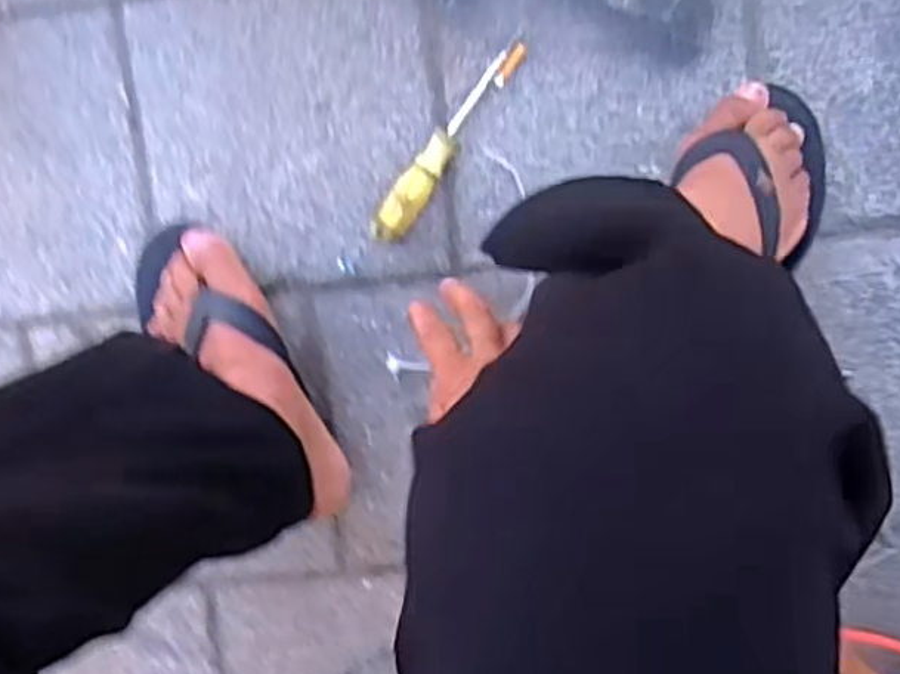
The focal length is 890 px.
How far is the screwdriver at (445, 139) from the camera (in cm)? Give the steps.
Opposite edges: (517, 40), (378, 242)
Actual size parallel to the image plane: about 19.7 cm
Apparent size = sqrt((517 - 378)^2 + (242 - 40)^2) = 245 px
Depth = focal length * actual size / apparent size = 890 * 19.7 / 245 = 71.6 cm
